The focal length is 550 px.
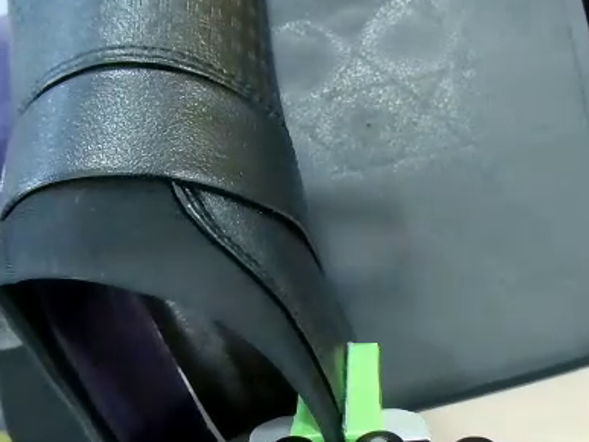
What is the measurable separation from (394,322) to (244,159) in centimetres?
14.1

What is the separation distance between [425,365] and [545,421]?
116 mm

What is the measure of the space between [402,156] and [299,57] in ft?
0.189

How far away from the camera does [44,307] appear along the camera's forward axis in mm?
112

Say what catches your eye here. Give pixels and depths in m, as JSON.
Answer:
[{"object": "loafer", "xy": [151, 101], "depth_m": 0.100}]

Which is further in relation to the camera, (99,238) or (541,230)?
(541,230)

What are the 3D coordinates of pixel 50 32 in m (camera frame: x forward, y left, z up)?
(0.109, 0.054, 0.041)

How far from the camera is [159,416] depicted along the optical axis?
131 millimetres

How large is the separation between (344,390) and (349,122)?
0.124 metres

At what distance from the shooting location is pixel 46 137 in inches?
3.87

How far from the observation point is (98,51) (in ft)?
0.335

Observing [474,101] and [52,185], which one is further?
[474,101]

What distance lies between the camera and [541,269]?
0.218 meters

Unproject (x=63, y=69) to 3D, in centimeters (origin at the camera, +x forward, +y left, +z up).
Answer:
(10.3, 4.7, 3.1)

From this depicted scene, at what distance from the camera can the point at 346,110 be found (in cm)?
21.7

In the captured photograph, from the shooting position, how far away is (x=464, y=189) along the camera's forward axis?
0.217 metres

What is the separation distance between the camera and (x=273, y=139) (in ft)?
0.375

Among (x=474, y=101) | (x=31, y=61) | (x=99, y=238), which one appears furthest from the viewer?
(x=474, y=101)
